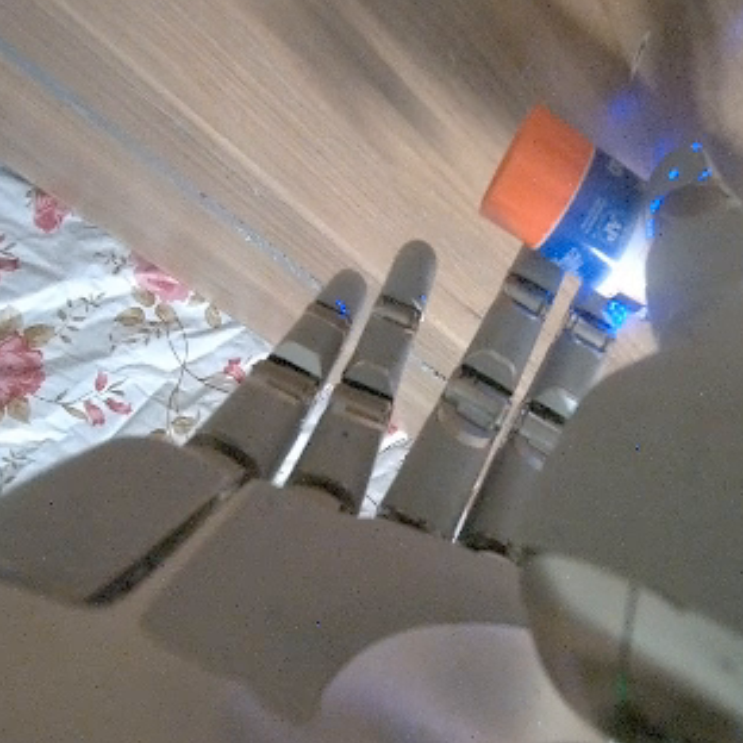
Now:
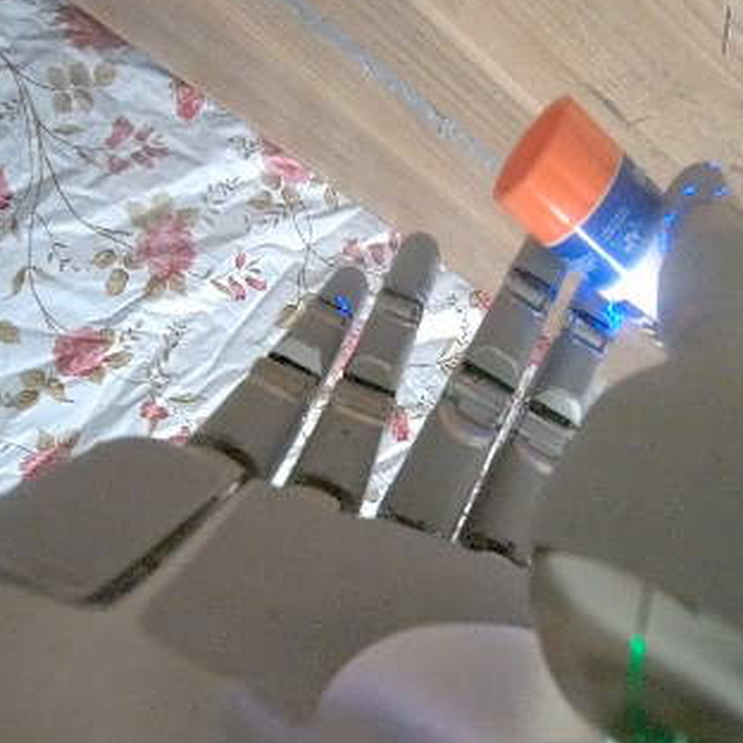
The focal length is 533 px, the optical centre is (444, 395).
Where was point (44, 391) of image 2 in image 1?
out of view
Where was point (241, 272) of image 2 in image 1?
[101, 395]
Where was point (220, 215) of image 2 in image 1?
[79, 333]
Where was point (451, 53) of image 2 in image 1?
[334, 250]
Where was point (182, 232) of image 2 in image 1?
[30, 351]
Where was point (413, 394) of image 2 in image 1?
hidden
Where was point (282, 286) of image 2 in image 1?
[149, 409]
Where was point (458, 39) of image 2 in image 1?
[340, 243]
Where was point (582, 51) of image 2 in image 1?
[459, 283]
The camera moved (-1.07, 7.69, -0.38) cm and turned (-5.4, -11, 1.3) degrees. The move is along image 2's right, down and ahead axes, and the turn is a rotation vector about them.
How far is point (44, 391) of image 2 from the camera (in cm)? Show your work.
Same point in image 1: out of view, so can't triangulate
Depth ≈ 51.9 cm
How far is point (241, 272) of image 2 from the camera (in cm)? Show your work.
Same point in image 1: (101, 395)
Lens distortion: small, but non-square pixels can throw off triangulation
Depth ≈ 57.4 cm
